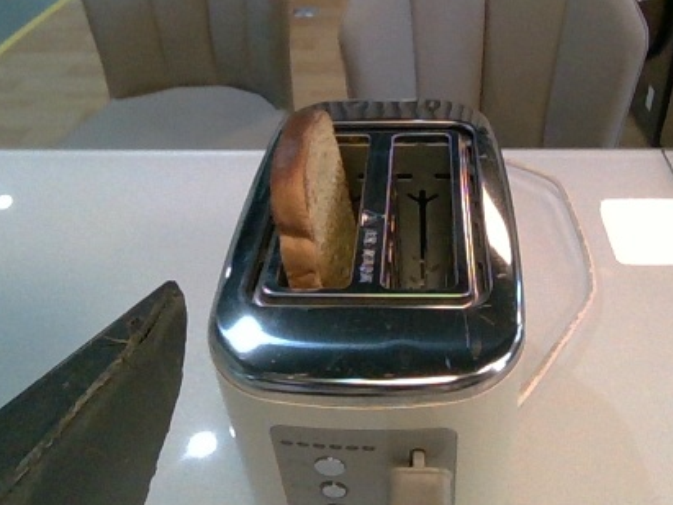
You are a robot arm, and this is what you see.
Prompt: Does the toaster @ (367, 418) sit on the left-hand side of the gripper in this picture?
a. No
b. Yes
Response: b

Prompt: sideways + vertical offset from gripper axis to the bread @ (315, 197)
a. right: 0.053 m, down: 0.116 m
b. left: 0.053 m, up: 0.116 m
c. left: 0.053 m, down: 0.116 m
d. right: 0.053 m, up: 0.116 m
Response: c

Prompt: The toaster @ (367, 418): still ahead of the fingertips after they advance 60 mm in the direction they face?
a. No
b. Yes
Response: b

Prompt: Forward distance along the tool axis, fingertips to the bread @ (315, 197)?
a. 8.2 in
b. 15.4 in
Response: a

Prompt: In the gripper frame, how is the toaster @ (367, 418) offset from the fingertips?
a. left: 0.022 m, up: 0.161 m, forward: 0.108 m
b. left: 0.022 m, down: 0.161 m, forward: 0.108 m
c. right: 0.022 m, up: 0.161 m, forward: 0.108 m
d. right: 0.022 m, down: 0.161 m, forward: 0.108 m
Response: b

